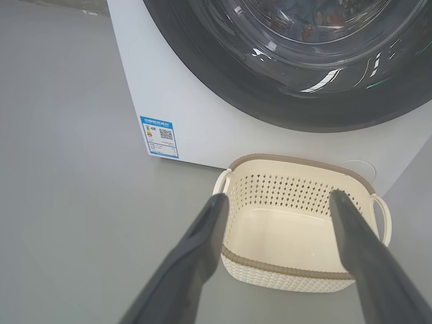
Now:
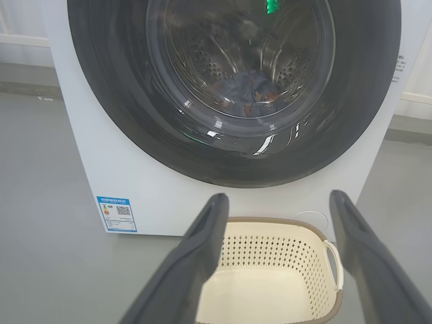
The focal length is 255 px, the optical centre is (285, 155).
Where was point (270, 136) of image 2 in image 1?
[334, 71]
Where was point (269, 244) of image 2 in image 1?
[311, 189]
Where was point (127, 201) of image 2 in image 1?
[170, 124]
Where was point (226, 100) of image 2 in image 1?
[284, 18]
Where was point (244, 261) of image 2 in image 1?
[282, 202]
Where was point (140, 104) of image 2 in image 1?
[189, 15]
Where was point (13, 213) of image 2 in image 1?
[62, 127]
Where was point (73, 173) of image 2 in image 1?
[118, 93]
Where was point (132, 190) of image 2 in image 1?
[178, 114]
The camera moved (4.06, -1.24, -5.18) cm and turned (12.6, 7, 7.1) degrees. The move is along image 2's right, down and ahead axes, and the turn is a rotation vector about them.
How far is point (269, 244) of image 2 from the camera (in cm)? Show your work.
Match in image 1: (311, 189)
Lens distortion: small
Corrected for the turn = (311, 189) rotated by (-12.6, -7, -7.1) degrees = (288, 247)
Shift in x = 288 - 269 = 19 px
Pixels from centre = 288 - 285 = 3 px
Depth = (focal length · move right - pixels from centre · move ahead) / shift = (255 · 4.06 - 3 · (-5.18)) / 19 = (1035.3 - (-15.54)) / 19 = 1050.84 / 19 = 55.3 cm
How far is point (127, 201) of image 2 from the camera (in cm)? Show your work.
Match in image 1: (170, 124)
Lens distortion: small
Corrected for the turn = (170, 124) rotated by (-12.6, -7, -7.1) degrees = (130, 198)
Shift in x = 130 - 127 = 3 px, too small to triangulate
Estimated depth ≈ 52.5 cm
